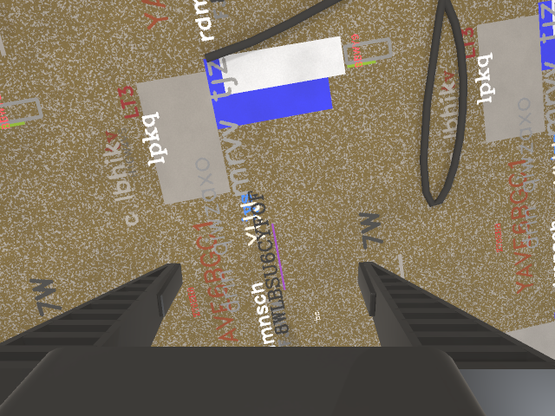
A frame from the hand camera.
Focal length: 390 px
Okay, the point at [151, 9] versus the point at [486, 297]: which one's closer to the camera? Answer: The point at [151, 9] is nearer the lens.
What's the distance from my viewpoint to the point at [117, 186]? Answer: Close to 26.3cm.
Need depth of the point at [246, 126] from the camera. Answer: Its depth is about 26.5cm.
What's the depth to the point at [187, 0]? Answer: It's about 24.8cm away.
